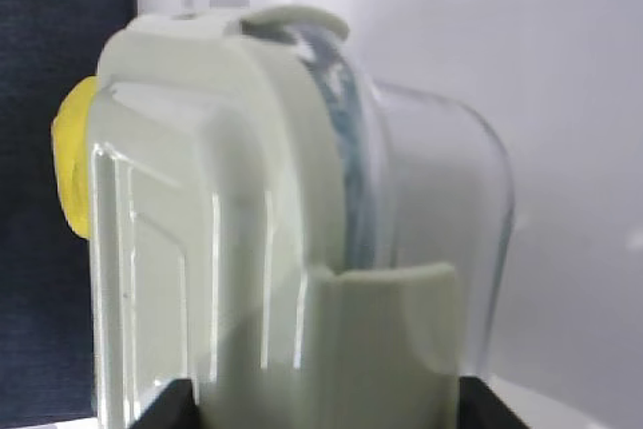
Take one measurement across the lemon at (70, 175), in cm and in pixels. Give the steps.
True span: about 5.4 cm
Edges: (69, 225), (74, 86)
Apparent span = sqrt((74 - 69)^2 + (225 - 86)^2) = 139 px
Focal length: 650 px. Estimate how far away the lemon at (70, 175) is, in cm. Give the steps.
Distance = focal length * true span / apparent span = 650 * 5.4 / 139 = 25.3 cm
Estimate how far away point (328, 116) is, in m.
0.091
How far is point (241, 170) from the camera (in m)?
0.095
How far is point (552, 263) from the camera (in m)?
0.124
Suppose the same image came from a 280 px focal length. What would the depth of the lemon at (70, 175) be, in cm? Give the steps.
Distance = focal length * true span / apparent span = 280 * 5.4 / 139 = 10.9 cm
